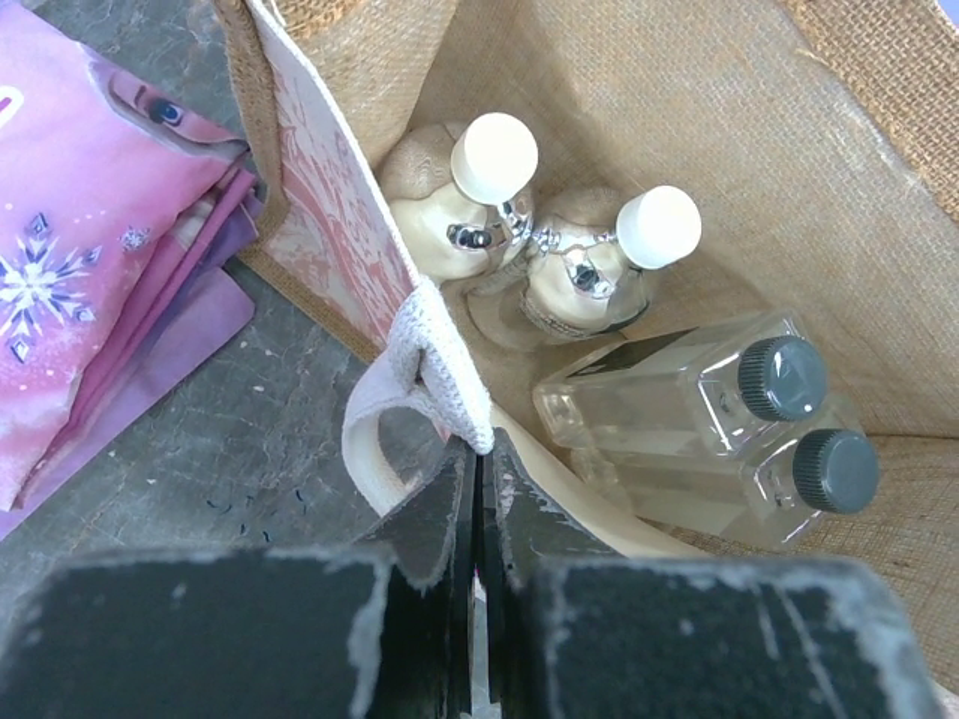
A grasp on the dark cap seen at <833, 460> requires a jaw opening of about 1.4 inches.
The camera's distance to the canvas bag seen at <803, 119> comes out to 8.2 inches.
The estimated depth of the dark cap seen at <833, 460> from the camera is 9.3 inches.
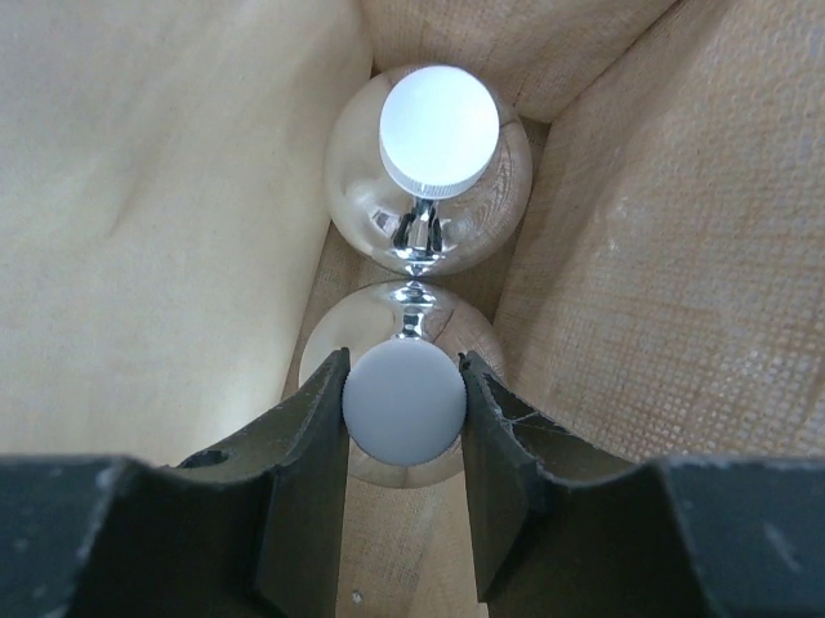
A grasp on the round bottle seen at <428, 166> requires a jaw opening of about 2.9 inches.
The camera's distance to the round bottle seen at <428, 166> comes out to 4.8 inches.
